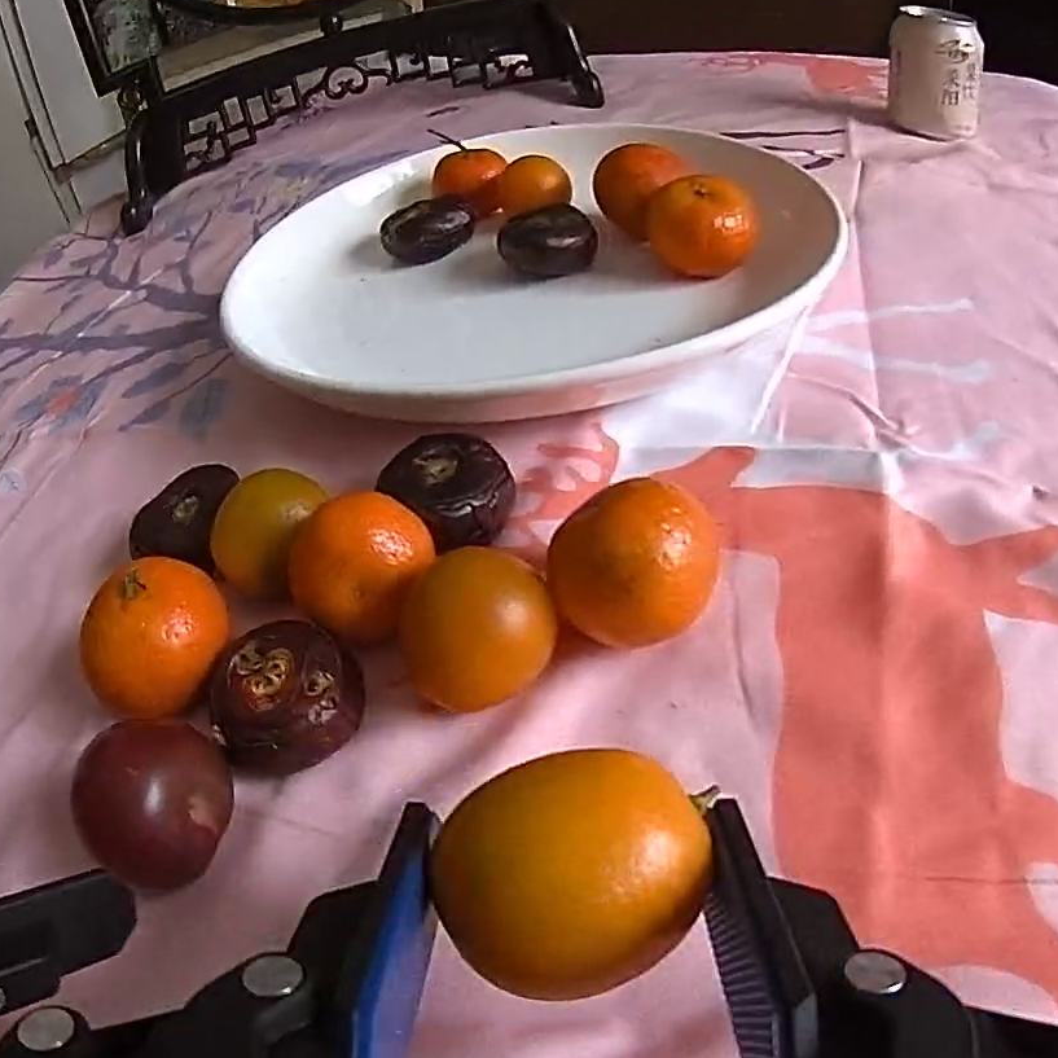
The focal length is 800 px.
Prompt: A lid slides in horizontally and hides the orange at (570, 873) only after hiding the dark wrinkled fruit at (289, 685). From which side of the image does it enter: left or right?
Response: left

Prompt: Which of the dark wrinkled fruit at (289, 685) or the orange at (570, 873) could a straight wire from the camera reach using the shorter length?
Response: the orange

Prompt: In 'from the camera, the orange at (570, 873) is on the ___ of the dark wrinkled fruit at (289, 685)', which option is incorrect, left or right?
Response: left

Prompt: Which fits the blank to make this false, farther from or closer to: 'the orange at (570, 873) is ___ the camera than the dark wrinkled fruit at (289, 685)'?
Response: farther from

